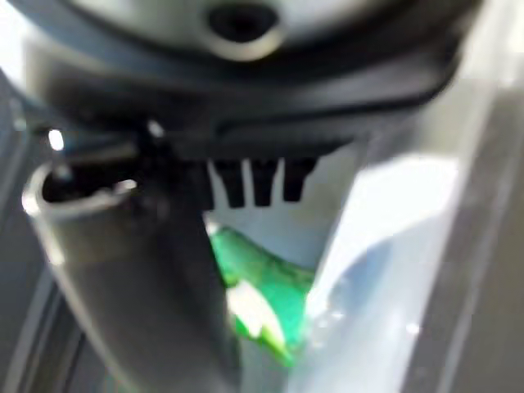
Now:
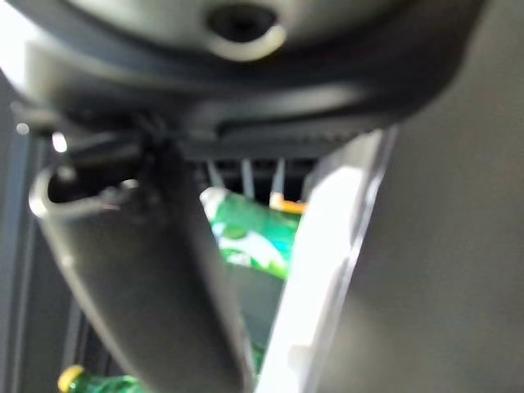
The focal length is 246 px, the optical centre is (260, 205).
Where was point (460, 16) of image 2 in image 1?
on the gripper
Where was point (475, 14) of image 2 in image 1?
on the gripper
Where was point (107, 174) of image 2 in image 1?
on the gripper
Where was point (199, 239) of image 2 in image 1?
on the gripper
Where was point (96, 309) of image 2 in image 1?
on the gripper
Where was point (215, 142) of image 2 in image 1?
on the gripper
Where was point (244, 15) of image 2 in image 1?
on the gripper
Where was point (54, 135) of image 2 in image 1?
on the gripper
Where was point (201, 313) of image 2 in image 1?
on the gripper
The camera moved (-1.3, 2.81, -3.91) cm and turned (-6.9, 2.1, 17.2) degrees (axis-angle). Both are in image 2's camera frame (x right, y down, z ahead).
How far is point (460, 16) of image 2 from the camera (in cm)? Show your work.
Same point in image 1: it moves with the camera, so can't triangulate
Estimated depth ≈ 4.8 cm
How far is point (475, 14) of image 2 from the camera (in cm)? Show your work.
Same point in image 1: it moves with the camera, so can't triangulate
Estimated depth ≈ 4.9 cm
